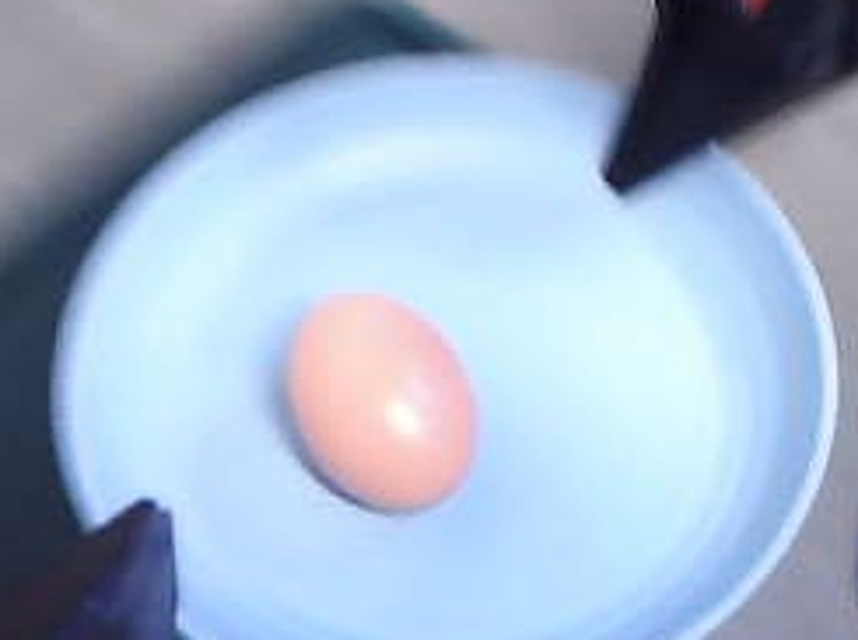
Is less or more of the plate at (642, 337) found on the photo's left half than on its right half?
Less.
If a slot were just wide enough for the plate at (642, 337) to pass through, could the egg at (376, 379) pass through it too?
Yes.
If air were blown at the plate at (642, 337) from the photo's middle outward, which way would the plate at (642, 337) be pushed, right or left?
Right.
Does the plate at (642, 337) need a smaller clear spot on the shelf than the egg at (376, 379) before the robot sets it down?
No.
